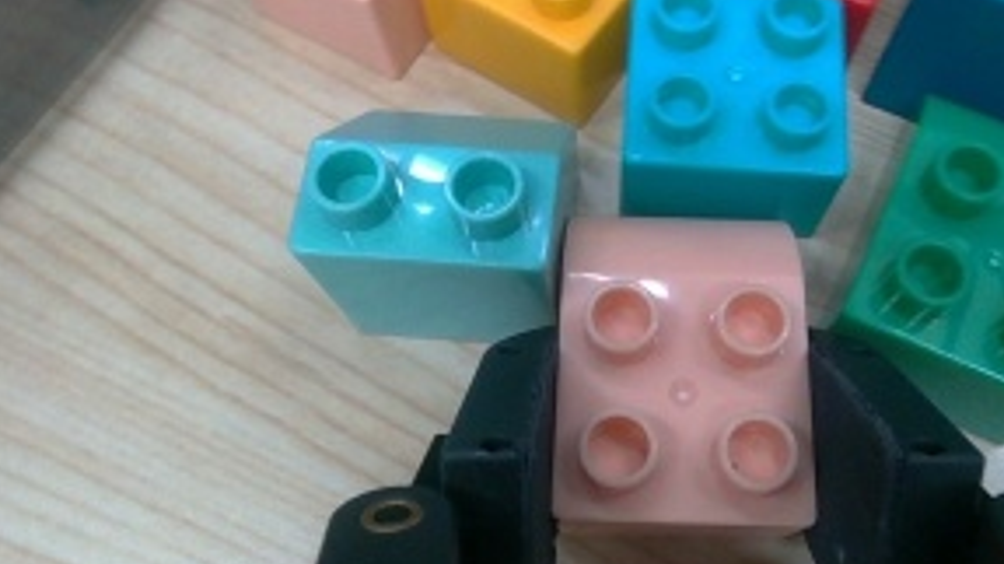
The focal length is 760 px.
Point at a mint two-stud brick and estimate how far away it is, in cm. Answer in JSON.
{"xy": [432, 232], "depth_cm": 8.2}
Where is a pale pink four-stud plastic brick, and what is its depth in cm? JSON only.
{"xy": [683, 376], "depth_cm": 8.7}
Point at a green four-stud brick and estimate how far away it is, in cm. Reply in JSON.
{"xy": [995, 271], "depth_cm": 10.1}
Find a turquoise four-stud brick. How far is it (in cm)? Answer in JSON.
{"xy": [736, 99], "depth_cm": 10.9}
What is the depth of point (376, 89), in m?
0.13
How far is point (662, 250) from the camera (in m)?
0.09
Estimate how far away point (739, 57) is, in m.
0.11
